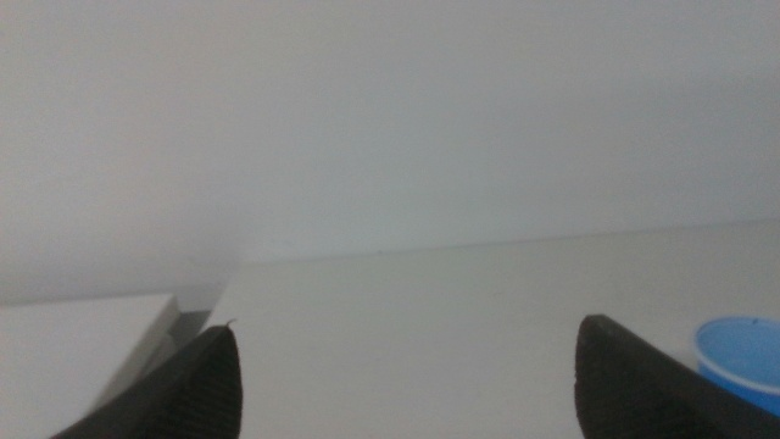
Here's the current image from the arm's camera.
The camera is 27.5 cm above the table.
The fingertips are 20.5 cm off the table.
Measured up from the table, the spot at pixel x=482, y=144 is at 11.9 cm.
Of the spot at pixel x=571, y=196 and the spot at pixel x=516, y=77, the spot at pixel x=571, y=196 is lower.
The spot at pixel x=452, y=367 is 0.0 cm above the table.
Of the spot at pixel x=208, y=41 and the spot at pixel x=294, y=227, the spot at pixel x=208, y=41 is higher.
